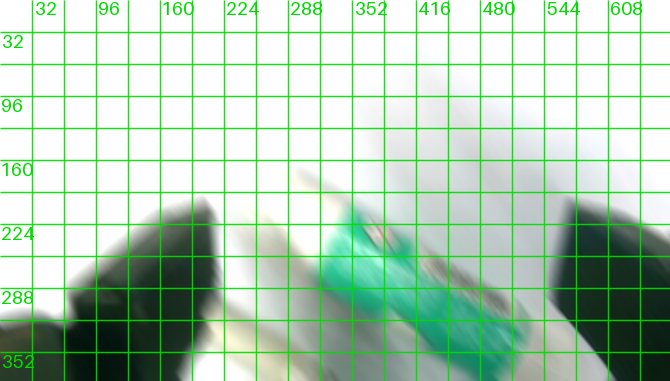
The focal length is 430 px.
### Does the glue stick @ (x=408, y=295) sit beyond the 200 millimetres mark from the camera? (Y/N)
N

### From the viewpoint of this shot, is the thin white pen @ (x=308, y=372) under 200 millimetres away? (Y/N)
Y

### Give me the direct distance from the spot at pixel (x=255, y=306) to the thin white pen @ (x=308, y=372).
approx. 27 millimetres

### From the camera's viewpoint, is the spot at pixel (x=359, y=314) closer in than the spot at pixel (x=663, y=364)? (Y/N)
N

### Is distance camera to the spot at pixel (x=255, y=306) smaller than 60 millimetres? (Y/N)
N

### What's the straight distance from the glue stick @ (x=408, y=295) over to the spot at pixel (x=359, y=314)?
approx. 29 millimetres

